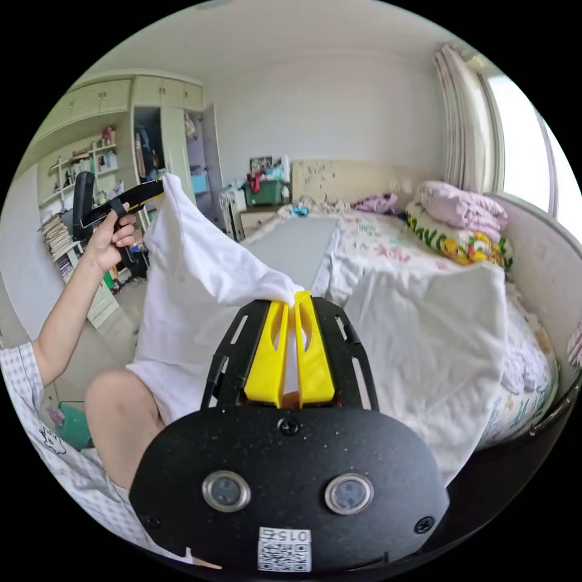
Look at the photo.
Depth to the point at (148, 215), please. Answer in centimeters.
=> It's 161.6 cm away.
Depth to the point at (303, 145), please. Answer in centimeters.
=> It's 180.5 cm away.
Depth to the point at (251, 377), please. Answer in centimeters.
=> It's 6.5 cm away.
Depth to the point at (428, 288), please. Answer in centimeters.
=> It's 28.1 cm away.
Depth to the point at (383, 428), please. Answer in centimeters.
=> It's 4.1 cm away.
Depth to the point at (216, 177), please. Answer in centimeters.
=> It's 231.3 cm away.
